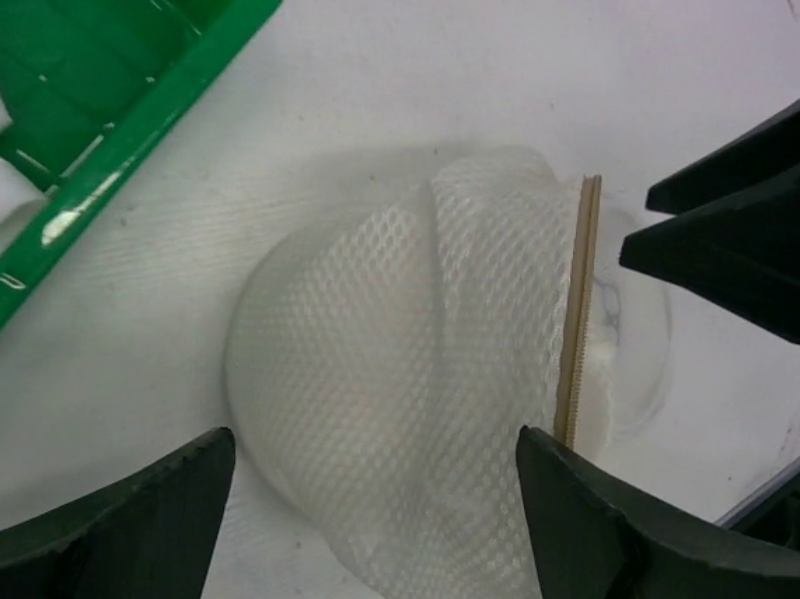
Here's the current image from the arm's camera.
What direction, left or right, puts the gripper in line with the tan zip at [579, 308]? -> Right
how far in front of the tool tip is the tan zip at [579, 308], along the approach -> 29 mm
